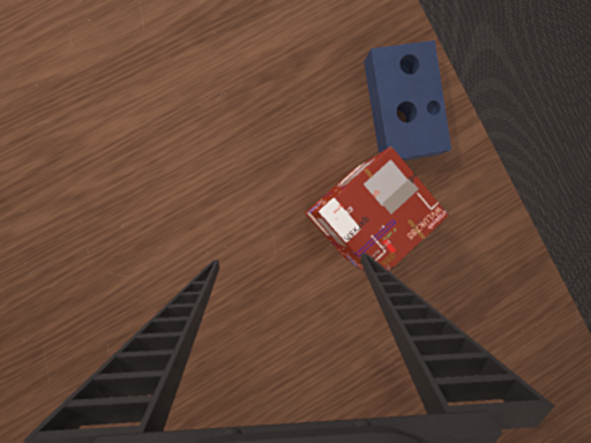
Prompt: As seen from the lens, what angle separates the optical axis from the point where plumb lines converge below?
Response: 4 deg

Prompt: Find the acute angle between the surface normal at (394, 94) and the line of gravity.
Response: 0 deg

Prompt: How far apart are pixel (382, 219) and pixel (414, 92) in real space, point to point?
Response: 16.8 cm

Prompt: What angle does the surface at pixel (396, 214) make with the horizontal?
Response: 0 deg

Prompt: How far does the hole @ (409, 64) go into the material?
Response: 1.8 cm

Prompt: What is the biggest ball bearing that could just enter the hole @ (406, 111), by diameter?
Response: 2.3 cm

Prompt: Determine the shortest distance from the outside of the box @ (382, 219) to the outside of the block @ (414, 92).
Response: 2.9 cm

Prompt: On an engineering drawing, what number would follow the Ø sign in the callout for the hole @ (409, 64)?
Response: 2.2 cm

